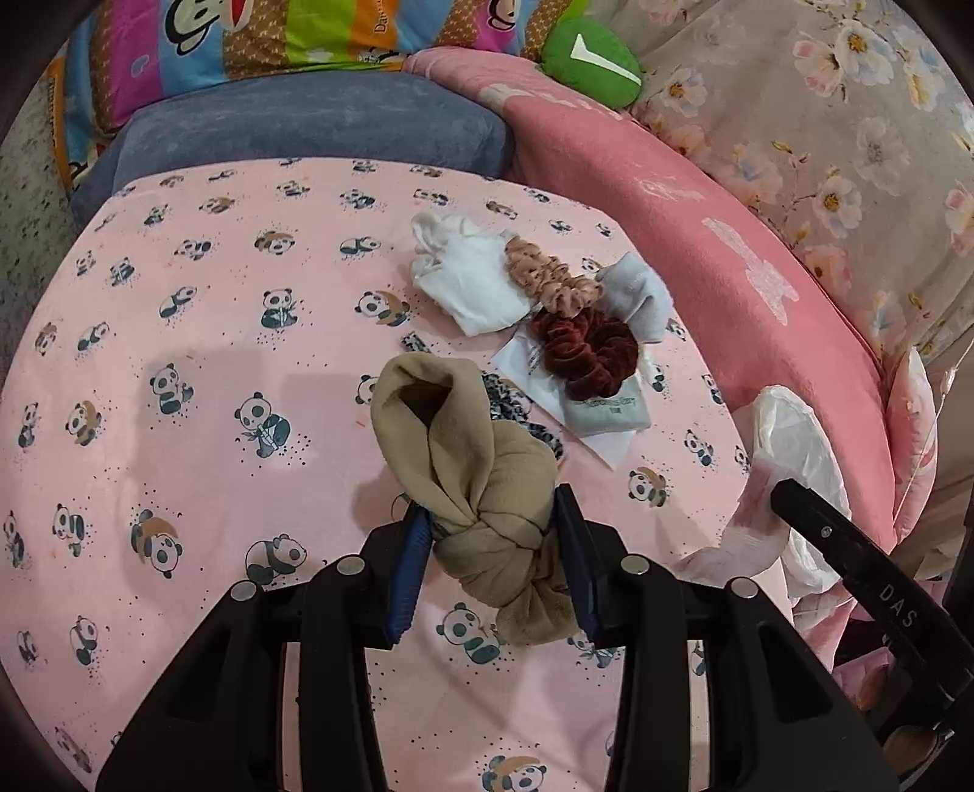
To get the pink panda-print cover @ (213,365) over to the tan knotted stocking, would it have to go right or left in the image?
right

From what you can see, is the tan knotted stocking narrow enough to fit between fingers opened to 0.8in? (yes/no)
no

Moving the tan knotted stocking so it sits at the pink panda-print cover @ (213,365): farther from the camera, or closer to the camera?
farther

